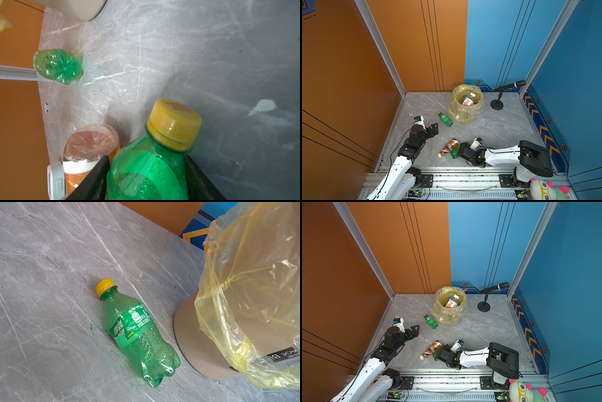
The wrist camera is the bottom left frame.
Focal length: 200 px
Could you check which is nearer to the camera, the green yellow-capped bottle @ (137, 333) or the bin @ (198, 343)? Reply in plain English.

It looks like the green yellow-capped bottle is nearer.

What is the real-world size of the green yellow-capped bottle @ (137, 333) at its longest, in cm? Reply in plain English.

15.6 centimetres or so.

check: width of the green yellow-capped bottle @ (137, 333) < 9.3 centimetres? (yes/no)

Yes.

